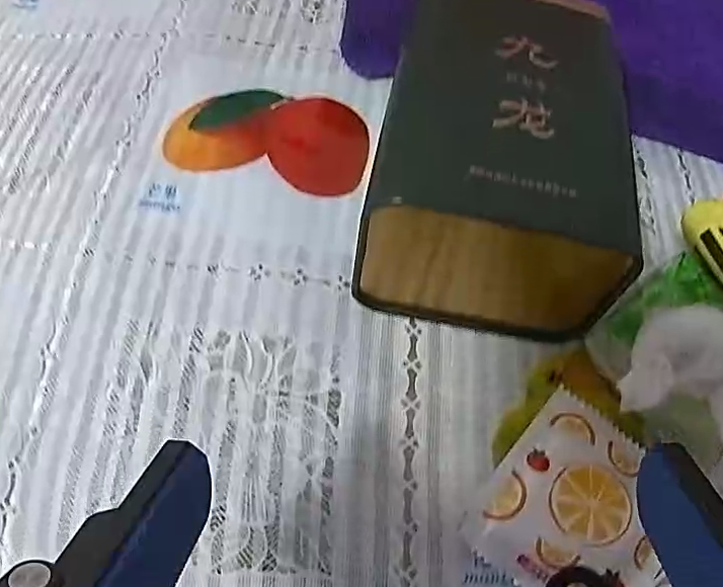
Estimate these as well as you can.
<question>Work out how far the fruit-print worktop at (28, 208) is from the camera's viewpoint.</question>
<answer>220 mm</answer>
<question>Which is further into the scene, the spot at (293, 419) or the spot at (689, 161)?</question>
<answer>the spot at (689, 161)</answer>
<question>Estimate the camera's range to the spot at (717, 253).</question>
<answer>192 mm</answer>
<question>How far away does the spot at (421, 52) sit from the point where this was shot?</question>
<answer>188 mm</answer>
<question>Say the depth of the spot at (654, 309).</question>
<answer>180 mm</answer>
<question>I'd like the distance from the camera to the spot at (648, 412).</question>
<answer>182 mm</answer>
